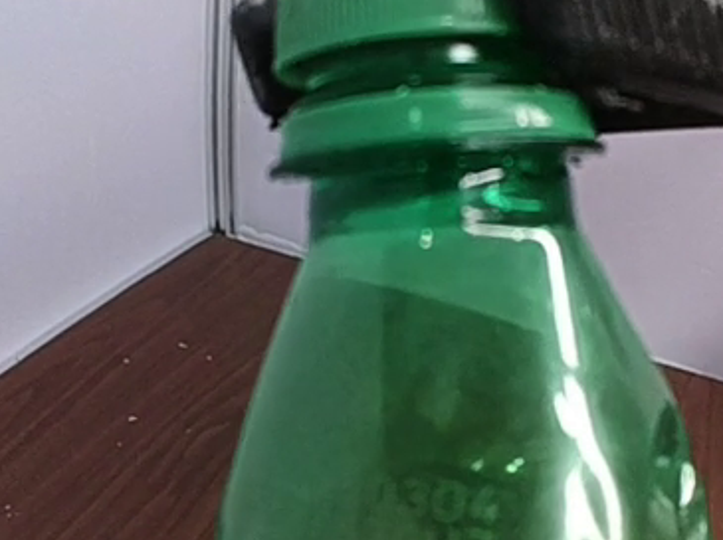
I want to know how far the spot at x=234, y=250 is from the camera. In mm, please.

The spot at x=234, y=250 sits about 832 millimeters away.

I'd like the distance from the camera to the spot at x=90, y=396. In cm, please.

Close to 57.2 centimeters.

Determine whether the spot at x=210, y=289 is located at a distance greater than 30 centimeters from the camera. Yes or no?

Yes

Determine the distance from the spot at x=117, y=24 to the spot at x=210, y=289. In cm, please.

Somewhere around 31.2 centimeters.

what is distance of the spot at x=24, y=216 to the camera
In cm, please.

It's about 61.5 centimeters away.

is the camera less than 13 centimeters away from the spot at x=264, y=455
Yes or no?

Yes

